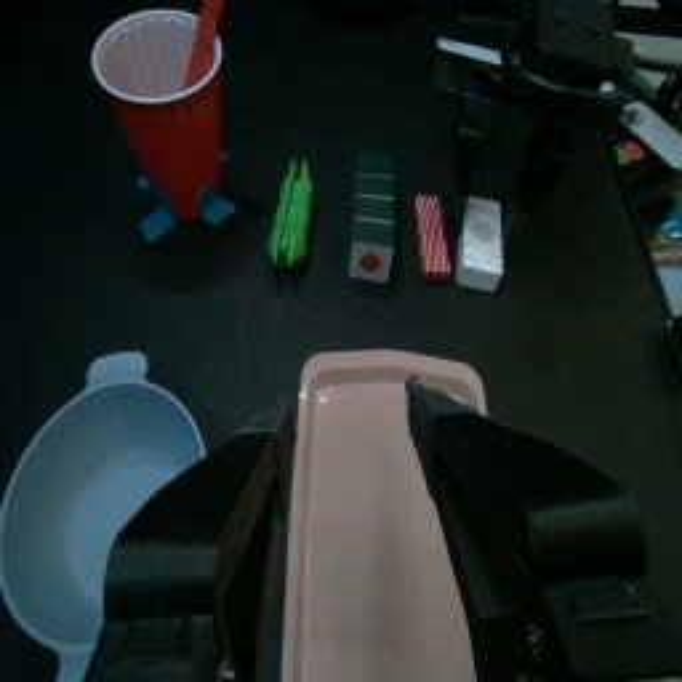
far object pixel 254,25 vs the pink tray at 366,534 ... pixel 254,25
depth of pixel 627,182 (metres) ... 0.447
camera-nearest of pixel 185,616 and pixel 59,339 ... pixel 185,616
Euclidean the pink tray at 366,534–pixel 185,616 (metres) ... 0.226
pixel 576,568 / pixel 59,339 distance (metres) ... 0.363
